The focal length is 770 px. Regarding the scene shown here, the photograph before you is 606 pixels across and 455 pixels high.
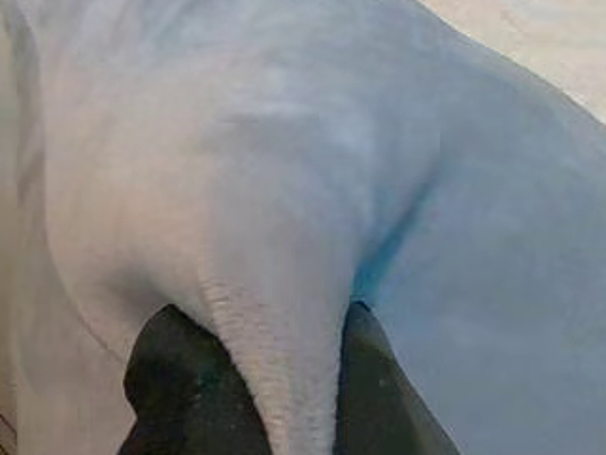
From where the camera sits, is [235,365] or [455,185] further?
[455,185]

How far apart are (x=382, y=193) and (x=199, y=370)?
5.1 cm

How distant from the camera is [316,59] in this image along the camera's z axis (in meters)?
0.13

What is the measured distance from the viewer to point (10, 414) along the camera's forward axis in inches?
8.82

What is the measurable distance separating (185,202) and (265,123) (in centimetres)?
2.2

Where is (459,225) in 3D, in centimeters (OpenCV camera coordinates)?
(2.4, 0.0, 12.5)

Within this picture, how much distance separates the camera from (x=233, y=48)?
0.452ft

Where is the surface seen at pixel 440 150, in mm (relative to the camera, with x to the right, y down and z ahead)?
(22, -13, 133)

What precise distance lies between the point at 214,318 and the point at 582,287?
3.17 inches

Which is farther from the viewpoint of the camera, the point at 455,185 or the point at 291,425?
the point at 455,185

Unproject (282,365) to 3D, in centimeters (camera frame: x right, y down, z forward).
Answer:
(-0.2, 1.2, 6.8)

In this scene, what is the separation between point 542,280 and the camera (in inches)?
5.06

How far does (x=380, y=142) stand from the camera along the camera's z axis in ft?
0.39

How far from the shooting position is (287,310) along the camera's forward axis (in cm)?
7.2

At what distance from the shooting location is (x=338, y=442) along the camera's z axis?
0.214 ft

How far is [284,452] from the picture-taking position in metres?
0.06

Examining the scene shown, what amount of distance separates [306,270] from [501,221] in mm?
62

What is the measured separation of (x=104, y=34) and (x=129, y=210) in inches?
3.42

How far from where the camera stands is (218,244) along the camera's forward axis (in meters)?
0.08
